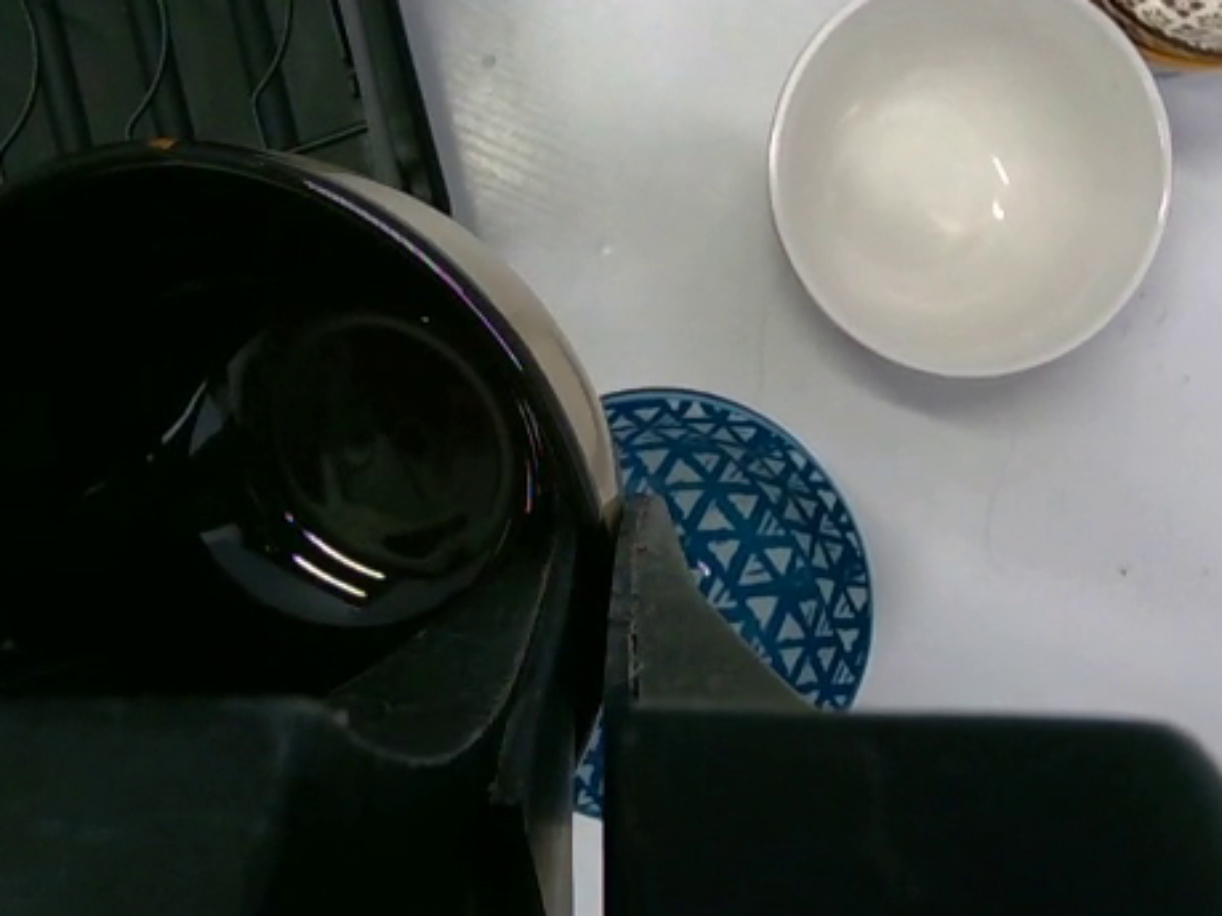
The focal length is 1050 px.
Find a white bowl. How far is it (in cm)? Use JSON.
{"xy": [973, 137], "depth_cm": 33.8}
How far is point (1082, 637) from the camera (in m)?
0.365
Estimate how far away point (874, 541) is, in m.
0.360
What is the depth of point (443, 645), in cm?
8.9
